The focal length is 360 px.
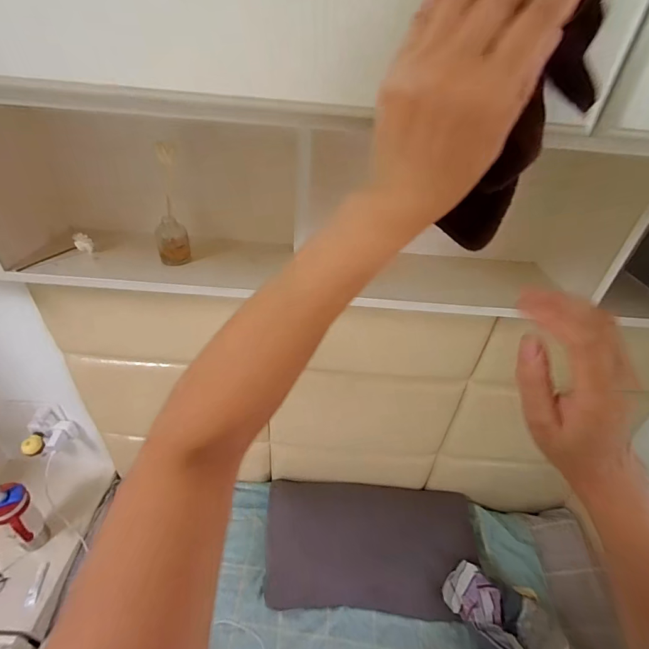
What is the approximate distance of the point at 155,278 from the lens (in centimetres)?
77.1

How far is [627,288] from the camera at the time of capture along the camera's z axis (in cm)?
79.8

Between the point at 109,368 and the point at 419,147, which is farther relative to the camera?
the point at 109,368

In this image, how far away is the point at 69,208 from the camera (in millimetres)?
771

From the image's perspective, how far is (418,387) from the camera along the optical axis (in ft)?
4.411

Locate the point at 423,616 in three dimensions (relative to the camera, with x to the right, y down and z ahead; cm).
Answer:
(30.7, 90.7, 112.2)

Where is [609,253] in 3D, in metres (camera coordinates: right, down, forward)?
(0.578, -0.145, 0.734)

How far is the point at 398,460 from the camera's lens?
1.386 metres

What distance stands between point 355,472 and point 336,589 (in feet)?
1.220

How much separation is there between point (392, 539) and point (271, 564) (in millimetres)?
419

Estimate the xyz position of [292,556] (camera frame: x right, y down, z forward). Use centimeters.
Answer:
(-10.7, 78.5, 122.5)

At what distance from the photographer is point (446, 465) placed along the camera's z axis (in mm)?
1339

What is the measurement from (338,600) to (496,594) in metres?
0.486

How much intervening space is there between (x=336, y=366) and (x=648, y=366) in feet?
3.510

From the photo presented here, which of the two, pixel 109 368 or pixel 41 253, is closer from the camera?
pixel 41 253

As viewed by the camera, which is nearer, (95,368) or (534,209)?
(534,209)

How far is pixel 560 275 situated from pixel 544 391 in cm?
73.5

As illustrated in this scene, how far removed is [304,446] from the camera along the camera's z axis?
1375 mm

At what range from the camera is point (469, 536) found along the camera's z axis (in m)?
1.262

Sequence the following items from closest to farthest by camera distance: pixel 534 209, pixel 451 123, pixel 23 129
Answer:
1. pixel 451 123
2. pixel 23 129
3. pixel 534 209

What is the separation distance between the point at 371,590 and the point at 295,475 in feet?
1.432

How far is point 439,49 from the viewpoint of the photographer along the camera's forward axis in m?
0.180

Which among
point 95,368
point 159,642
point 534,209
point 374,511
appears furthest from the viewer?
point 374,511
